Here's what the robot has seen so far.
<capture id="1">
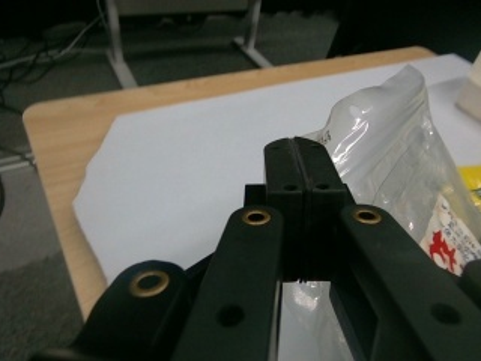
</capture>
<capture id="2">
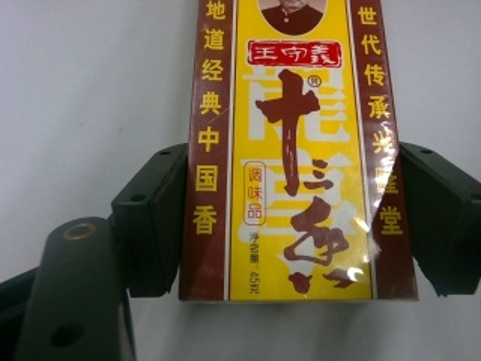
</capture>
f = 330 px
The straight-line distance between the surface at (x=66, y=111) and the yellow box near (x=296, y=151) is 0.083 m.
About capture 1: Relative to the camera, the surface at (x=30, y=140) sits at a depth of 0.359 m.
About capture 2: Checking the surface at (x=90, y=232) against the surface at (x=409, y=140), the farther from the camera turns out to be the surface at (x=409, y=140).
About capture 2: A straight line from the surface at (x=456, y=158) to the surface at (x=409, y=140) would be 0.019 m long.
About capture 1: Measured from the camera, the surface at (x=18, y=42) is 1.715 m away.
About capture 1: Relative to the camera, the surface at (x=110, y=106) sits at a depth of 0.414 m.
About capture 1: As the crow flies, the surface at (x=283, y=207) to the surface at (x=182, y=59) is 1.906 m.
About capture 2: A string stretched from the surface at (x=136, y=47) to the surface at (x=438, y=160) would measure 0.110 m.
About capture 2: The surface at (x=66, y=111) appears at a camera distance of 0.117 m.
